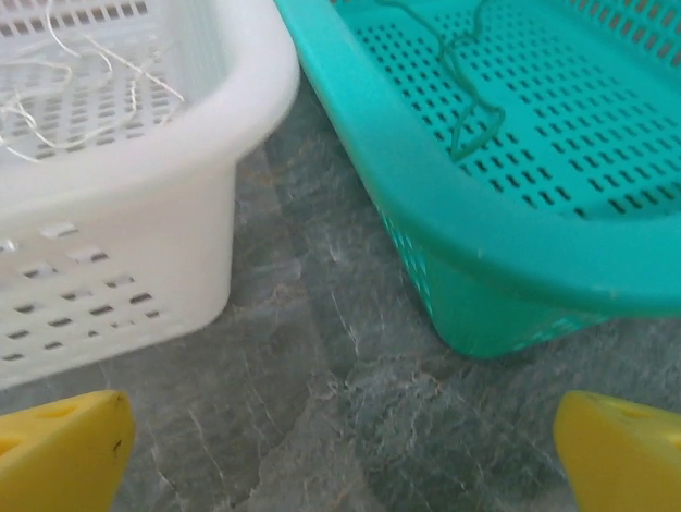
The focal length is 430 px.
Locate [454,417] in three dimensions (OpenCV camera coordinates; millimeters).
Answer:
(38, 54, 142)

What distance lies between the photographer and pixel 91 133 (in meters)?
0.24

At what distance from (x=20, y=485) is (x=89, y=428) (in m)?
0.02

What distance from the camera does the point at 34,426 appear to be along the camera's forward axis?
0.07 metres

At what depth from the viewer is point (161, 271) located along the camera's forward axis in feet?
0.36

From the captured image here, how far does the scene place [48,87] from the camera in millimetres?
276

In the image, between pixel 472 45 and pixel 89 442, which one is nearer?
pixel 89 442

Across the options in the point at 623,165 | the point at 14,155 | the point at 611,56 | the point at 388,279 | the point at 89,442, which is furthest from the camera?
the point at 611,56

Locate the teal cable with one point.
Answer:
(469, 114)

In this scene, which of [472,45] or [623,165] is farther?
[472,45]

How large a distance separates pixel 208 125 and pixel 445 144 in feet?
0.59

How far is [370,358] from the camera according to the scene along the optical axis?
0.511 feet

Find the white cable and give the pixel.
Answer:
(56, 92)

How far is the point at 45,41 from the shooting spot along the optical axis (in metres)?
0.30

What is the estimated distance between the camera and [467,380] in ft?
0.49

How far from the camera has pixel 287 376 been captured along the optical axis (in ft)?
0.50

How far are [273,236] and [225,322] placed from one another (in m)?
0.05

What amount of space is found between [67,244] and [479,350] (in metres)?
0.12

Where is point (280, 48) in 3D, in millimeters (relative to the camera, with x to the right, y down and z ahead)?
(-12, -42, 85)
